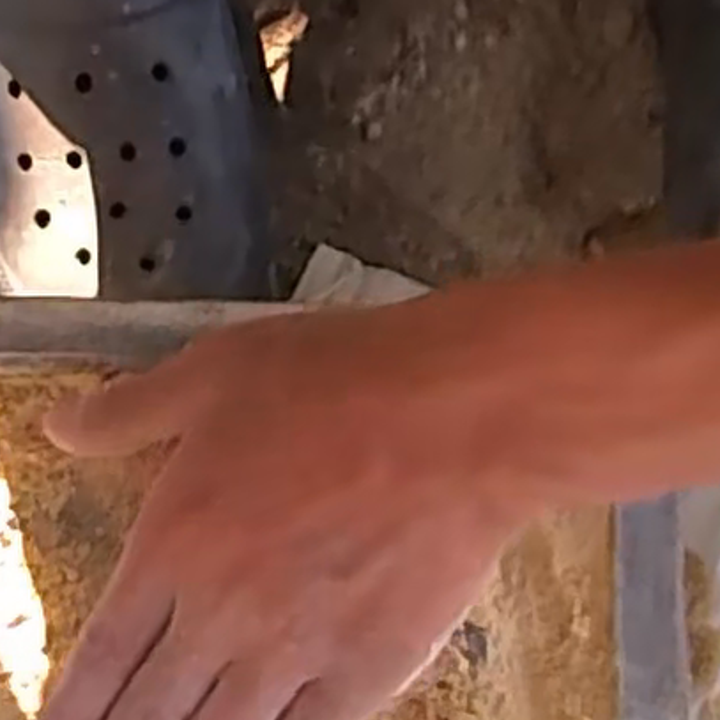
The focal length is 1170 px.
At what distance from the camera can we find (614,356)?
24.0 centimetres

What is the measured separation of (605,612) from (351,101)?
0.278 metres

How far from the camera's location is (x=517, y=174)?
0.502 m

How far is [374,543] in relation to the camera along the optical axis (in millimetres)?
270

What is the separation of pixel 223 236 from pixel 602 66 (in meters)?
0.187

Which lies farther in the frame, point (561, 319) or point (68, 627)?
point (68, 627)

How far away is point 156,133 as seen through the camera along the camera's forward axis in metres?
0.434

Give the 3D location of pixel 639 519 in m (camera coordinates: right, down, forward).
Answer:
(0.079, 0.046, 0.334)

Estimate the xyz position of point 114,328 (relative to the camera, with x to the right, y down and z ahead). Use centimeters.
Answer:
(-7.4, -0.9, 35.3)

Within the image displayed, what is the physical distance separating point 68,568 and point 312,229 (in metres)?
0.215

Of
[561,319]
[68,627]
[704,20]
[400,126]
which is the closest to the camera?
[561,319]

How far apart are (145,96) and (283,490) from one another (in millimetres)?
213

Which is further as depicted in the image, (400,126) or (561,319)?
(400,126)

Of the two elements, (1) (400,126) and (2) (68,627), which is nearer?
(2) (68,627)

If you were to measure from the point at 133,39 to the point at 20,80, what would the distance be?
47 millimetres

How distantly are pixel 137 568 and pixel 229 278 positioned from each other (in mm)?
160

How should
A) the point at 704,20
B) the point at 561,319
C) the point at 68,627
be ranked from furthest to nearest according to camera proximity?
the point at 704,20 → the point at 68,627 → the point at 561,319

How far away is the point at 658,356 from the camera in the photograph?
0.235 m

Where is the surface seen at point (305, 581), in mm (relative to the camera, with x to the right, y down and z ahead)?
(-13, 53, 275)

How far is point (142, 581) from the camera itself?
0.946 ft

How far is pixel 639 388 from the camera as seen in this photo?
23.7 cm

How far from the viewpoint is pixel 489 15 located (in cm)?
52.5

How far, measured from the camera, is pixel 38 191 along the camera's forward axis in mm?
437
